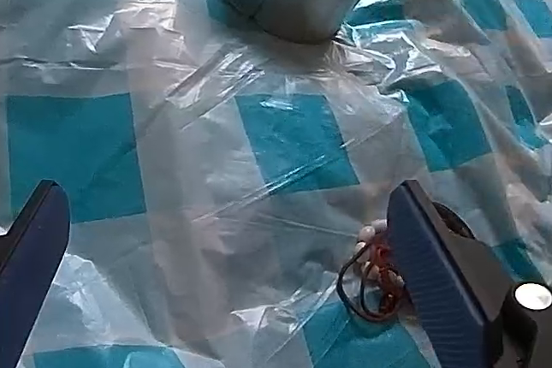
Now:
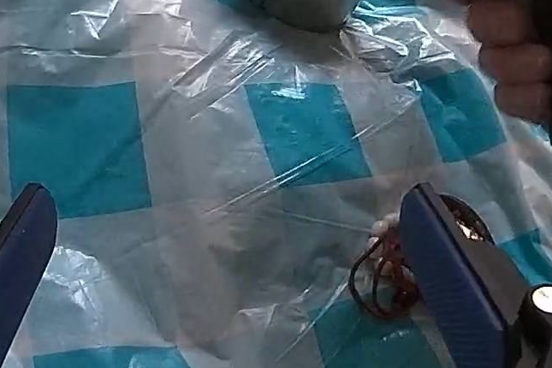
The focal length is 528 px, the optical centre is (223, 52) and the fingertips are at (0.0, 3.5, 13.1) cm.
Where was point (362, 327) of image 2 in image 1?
[350, 328]
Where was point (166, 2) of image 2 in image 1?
[160, 17]
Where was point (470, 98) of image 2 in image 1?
[455, 109]
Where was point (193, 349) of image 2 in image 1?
[187, 348]
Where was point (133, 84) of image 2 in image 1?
[128, 95]
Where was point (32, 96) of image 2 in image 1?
[32, 106]
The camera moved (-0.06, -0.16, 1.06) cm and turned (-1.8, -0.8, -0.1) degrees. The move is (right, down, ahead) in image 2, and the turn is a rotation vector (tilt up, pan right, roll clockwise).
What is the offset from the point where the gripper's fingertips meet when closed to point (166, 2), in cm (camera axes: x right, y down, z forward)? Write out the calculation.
In image 1: (160, 17)
Lens distortion: small
Without the rotation = (160, 17) rotated by (1.8, 0.8, 0.1) degrees = (167, 0)
Parallax in y = 0 - 2 = -2 px, too small to triangulate
Depth: about 25.9 cm
Right of the camera = (x - centre x) * depth / focal length = (166 - 223) * 25.9 / 528 = -2.8 cm
Down from the camera = (y - centre y) * depth / focal length = (2 - 52) * 25.9 / 528 = -2.5 cm
Offset = (right, down, depth) - fingertips = (-2.8, -2.5, 25.9) - (0.0, 3.5, 13.1) = (-2.8, -6.0, 12.8) cm
Between the fingers? no
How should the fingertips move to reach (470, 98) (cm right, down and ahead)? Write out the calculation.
In image 1: (455, 109)
Lens distortion: too large to triangulate
Depth: about 30.5 cm
Right of the camera: about 15.5 cm
Down from the camera: about 2.9 cm
Offset = (right, down, depth) - fingertips = (15.5, 2.9, 30.5) - (0.0, 3.5, 13.1) = (15.5, -0.6, 17.4) cm
Between the fingers? no
